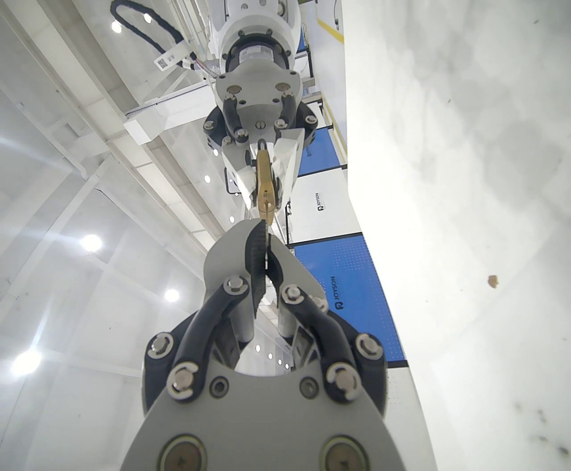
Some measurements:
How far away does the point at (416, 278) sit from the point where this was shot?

Close to 332 mm.

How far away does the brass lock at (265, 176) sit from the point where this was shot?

Close to 154 mm.

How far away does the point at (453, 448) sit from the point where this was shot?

Close to 255 mm.

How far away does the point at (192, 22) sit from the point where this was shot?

Close to 4214 mm.

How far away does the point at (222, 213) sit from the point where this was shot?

Close to 6200 mm.

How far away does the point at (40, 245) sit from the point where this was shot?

Close to 2406 mm.

